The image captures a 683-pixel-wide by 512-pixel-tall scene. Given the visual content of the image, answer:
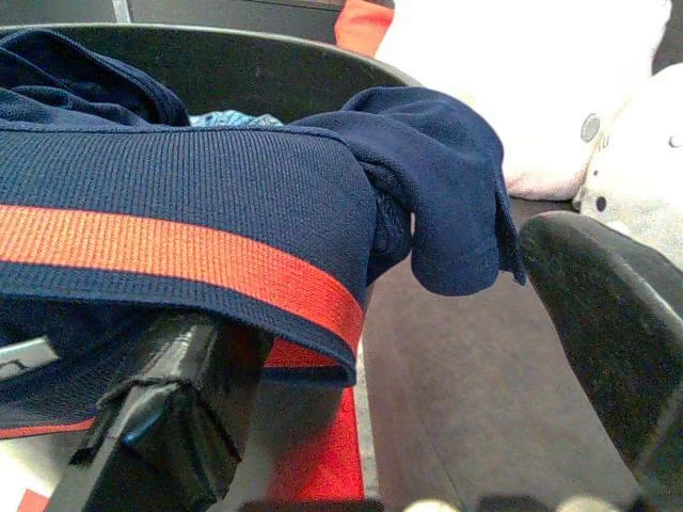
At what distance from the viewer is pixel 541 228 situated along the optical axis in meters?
0.094

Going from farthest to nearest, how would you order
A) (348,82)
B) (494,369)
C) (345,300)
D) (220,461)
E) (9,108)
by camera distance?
1. (494,369)
2. (348,82)
3. (9,108)
4. (345,300)
5. (220,461)

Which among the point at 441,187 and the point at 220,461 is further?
the point at 441,187

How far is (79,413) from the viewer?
100 mm

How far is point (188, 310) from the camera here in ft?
0.224

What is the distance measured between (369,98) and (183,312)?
141 millimetres

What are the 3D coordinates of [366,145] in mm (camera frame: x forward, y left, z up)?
(120, -6, 28)

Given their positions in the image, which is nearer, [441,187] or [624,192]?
[441,187]

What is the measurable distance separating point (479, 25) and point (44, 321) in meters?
0.651

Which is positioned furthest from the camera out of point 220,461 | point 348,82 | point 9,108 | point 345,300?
point 348,82

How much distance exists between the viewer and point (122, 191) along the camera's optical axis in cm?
7.9

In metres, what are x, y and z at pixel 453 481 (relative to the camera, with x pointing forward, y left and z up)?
(0.404, -0.101, -0.218)

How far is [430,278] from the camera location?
5.77 inches

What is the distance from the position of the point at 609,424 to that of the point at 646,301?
0.025m

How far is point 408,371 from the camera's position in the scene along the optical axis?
1.616ft

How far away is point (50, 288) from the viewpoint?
69 millimetres

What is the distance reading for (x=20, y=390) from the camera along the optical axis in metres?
0.093

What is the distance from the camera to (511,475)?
0.399 meters

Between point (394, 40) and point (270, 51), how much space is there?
1.295 ft

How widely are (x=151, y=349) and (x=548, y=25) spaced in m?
0.692

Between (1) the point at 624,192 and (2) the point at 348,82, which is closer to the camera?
(2) the point at 348,82

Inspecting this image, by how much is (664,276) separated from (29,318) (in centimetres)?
11.2

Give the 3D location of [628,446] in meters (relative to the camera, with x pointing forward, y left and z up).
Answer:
(0.070, -0.045, -0.032)
